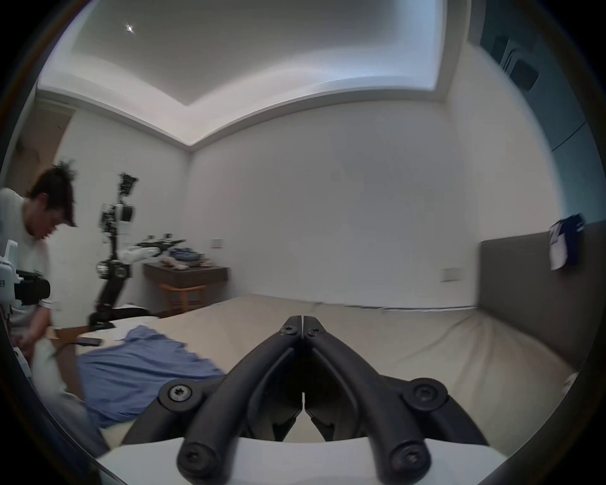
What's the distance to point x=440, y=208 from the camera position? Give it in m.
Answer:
Point x=440, y=208 sits 1.05 m from the camera.
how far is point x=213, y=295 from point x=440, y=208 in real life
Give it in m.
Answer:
Straight-line distance, point x=440, y=208 to point x=213, y=295: 2.33 m.
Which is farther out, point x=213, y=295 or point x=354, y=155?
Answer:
Depth comparison of point x=213, y=295 and point x=354, y=155: the farther is point x=213, y=295.
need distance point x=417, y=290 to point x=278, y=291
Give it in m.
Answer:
Straight-line distance, point x=417, y=290 to point x=278, y=291: 1.16 m.
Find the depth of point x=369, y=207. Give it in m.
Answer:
Relative to the camera, point x=369, y=207 sits at a depth of 1.28 m.
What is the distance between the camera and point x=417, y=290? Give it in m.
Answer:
From the viewpoint of this photo, point x=417, y=290 is 1.10 m away.
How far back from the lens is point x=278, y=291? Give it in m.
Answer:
Along the camera's viewing axis, point x=278, y=291 is 1.58 m out.
